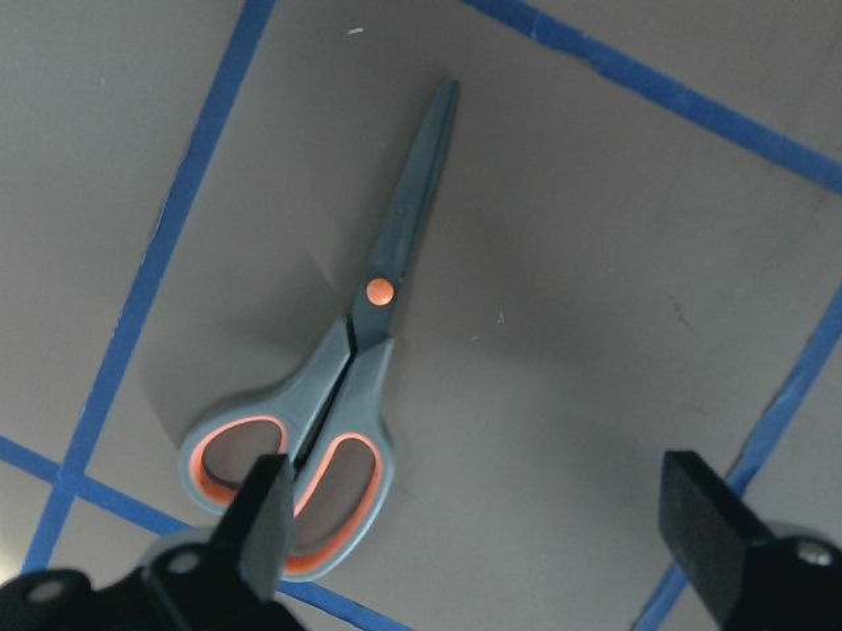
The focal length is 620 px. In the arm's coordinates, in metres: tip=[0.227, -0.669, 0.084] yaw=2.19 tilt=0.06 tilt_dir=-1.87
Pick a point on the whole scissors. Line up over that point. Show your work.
Whole scissors: at (325, 406)
Spot straight below the gripper: (473, 379)
Gap right in the picture ≈ -0.057 m
Gap up in the picture ≈ -0.009 m
Picture right, in the arm's axes = (cos(yaw), sin(yaw)) = (cos(2.19), sin(2.19)) = (-0.580, 0.814)
Picture up, in the arm's axes = (-sin(yaw), cos(yaw)) = (-0.814, -0.580)
Move = gap right * picture right + gap up * picture up = -0.057 * (-0.580, 0.814) + (-0.009) * (-0.814, -0.580) = (0.040, -0.041) m
Target = tip + move = (0.227, -0.669) + (0.040, -0.041) = (0.267, -0.710) m
Distance to move = sqrt(0.040^2 + (-0.041)^2) = 0.057 m
Lined up before the move (within 0.02 m)? 0.057 >= 0.02, so no
